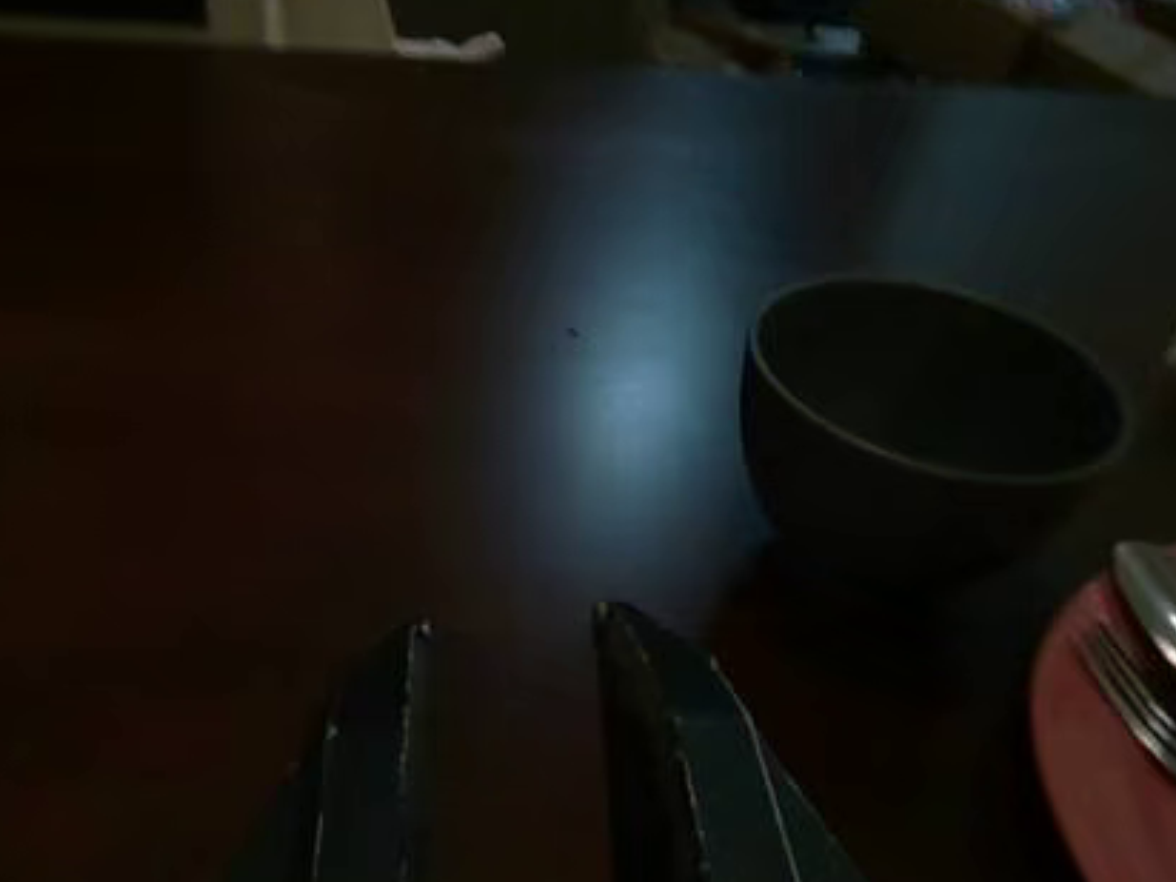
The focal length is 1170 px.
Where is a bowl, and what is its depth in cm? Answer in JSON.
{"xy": [923, 426], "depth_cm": 34.4}
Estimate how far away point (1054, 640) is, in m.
0.293
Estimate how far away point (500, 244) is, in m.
0.479
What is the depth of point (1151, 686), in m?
0.289
